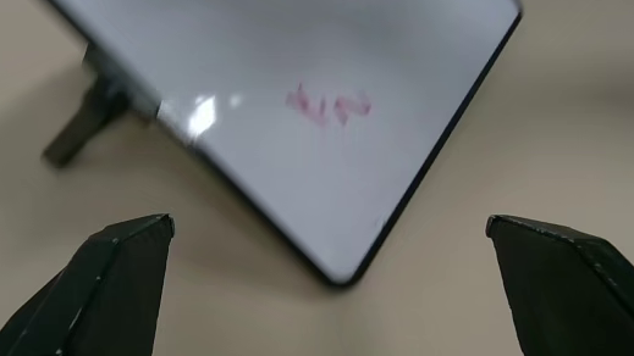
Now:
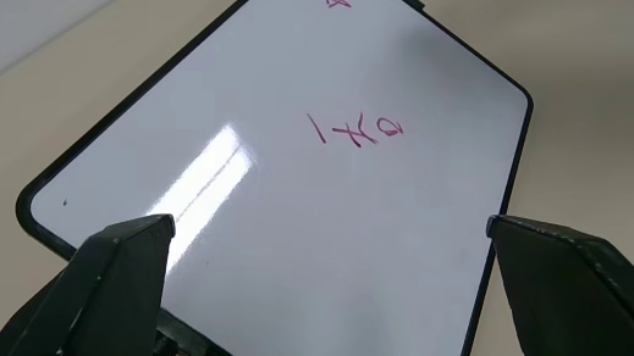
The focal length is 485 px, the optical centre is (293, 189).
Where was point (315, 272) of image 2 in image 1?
[278, 83]
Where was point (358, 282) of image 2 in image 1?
[318, 105]
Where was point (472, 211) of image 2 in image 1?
[442, 84]
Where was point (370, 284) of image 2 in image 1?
[330, 111]
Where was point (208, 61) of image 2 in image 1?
out of view
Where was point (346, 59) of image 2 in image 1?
out of view
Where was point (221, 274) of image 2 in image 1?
[185, 53]
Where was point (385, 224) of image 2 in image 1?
[356, 67]
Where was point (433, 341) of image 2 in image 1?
[378, 177]
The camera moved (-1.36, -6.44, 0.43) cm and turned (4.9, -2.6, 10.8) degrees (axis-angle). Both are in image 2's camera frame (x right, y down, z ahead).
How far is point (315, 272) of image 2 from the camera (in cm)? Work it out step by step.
Same point in image 1: (278, 83)
Lens distortion: small
Corrected for the turn = (278, 83) rotated by (-4.9, 2.6, -10.8) degrees = (285, 128)
Parallax in y = 128 − 272 = -144 px
Pixels from centre = 128 − 189 = -61 px
Depth = (focal length × move down − pixels from centre × move ahead) ÷ parallax = (485 × (-6.44) − (-61) × 0.43) ÷ (-144) = (-3123.4 − (-26.23)) ÷ (-144) = -3097.17 ÷ (-144) = 21.5 cm
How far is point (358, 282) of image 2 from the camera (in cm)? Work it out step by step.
Same point in image 1: (318, 105)
Lens distortion: small
Corrected for the turn = (318, 105) rotated by (-4.9, 2.6, -10.8) degrees = (327, 142)
Parallax in y = 142 − 282 = -140 px
Pixels from centre = 142 − 189 = -47 px
Depth = (focal length × move down − pixels from centre × move ahead) ÷ parallax = (485 × (-6.44) − (-47) × 0.43) ÷ (-140) = (-3123.4 − (-20.21)) ÷ (-140) = -3103.19 ÷ (-140) = 22.2 cm
